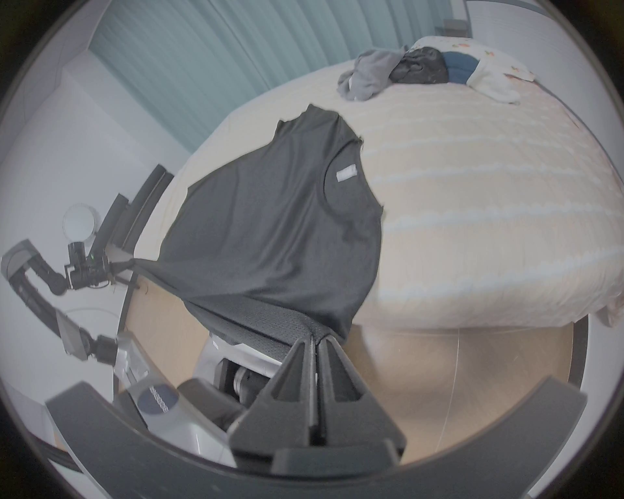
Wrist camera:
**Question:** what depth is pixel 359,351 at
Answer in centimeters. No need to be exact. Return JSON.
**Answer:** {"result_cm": 48}

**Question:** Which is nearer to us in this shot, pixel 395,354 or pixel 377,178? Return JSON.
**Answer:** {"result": "pixel 377,178"}

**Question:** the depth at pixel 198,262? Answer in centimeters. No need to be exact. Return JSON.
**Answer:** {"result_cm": 30}

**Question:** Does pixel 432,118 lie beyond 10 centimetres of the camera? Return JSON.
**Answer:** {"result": true}

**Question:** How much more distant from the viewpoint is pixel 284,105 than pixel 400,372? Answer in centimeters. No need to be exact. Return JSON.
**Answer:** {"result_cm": 18}

